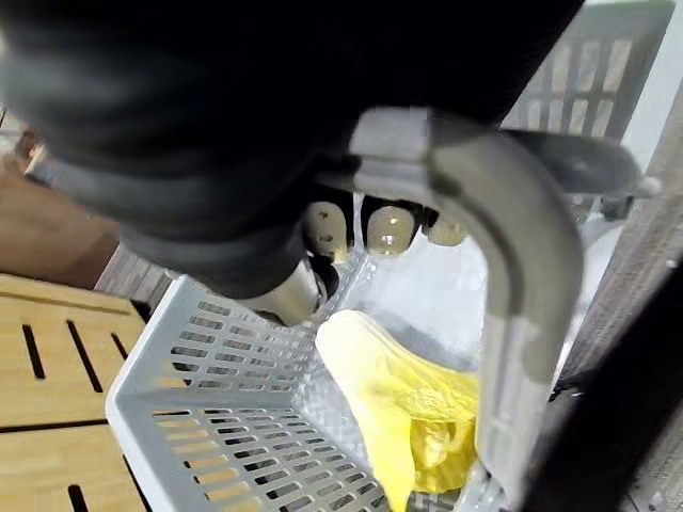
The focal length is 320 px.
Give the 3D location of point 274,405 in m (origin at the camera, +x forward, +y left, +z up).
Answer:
(0.359, 0.065, -0.153)

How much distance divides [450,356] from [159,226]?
0.32 meters

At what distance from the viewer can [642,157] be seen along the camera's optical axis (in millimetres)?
124

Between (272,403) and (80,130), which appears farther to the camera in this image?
(272,403)

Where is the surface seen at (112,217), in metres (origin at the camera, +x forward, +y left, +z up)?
(0.063, 0.043, 0.010)

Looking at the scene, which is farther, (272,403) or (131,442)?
(272,403)

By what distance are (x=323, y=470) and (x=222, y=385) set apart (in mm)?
122

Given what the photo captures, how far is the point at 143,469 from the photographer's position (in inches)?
8.36

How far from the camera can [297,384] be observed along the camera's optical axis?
14.69 inches

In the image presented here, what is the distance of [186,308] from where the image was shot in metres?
0.27

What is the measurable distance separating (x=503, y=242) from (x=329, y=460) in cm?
31.1

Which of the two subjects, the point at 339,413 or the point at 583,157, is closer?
the point at 583,157

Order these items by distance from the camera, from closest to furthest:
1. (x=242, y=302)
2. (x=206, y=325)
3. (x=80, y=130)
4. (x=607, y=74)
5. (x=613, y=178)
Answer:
(x=80, y=130)
(x=613, y=178)
(x=242, y=302)
(x=607, y=74)
(x=206, y=325)

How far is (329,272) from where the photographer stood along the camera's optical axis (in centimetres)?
12.4

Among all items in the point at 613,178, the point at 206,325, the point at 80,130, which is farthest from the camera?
the point at 206,325

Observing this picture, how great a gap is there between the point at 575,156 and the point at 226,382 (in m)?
0.32

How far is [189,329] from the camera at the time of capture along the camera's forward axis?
0.28m

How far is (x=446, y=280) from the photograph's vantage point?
338mm

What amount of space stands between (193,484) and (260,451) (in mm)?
77

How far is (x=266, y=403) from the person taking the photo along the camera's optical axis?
0.35m

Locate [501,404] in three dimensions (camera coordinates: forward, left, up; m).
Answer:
(0.070, -0.037, -0.030)

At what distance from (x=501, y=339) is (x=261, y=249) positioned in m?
0.05

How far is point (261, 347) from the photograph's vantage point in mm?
327
